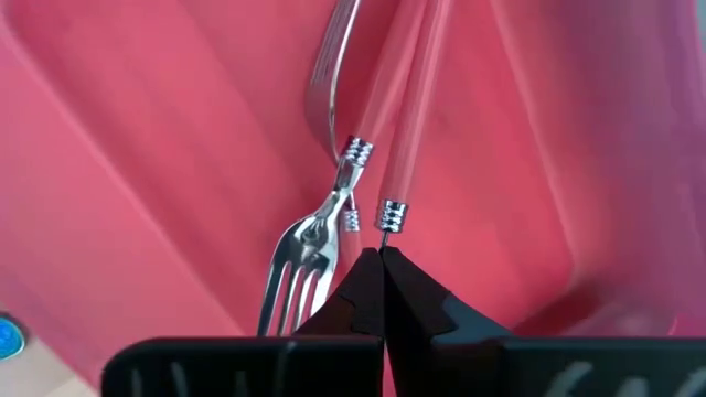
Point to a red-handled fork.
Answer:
(414,110)

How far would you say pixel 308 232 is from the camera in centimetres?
14.5

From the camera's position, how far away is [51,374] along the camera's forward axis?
0.504ft

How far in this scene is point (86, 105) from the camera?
0.432 ft

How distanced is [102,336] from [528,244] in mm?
207

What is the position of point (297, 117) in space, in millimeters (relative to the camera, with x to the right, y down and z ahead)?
(-22, -34, 148)

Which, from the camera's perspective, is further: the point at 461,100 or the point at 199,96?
the point at 461,100

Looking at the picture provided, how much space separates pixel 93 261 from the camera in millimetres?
146

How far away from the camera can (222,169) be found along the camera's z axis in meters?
0.147

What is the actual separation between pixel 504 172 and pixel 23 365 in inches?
9.03

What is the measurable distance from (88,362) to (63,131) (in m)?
0.100

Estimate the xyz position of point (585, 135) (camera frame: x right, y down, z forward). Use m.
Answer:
(0.108, -0.030, 0.163)

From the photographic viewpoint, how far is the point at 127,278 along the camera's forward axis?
0.493 ft

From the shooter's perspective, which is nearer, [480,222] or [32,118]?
[32,118]

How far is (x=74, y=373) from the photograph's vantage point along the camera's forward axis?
0.156 metres

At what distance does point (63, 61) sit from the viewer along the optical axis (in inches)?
4.99

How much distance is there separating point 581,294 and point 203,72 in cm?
21.6
